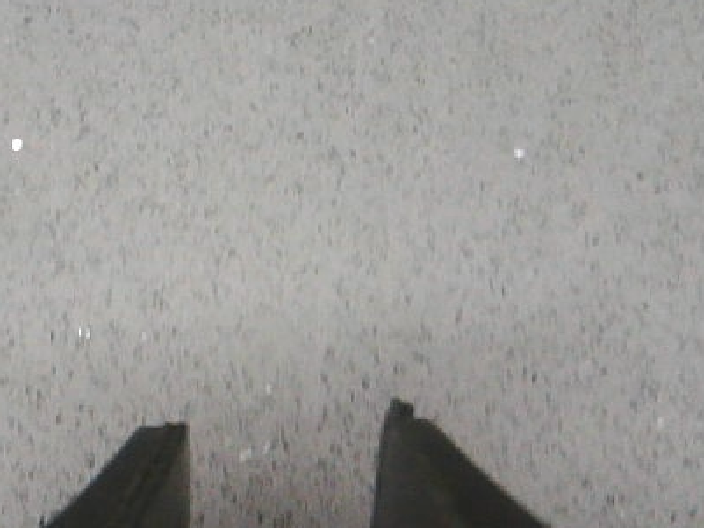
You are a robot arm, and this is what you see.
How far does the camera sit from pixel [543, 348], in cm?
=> 33.7
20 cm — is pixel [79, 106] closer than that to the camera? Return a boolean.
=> false
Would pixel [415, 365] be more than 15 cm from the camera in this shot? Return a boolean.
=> true
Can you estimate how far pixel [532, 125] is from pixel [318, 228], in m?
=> 0.103
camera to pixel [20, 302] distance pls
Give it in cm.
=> 33.5
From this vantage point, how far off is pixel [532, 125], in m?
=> 0.377
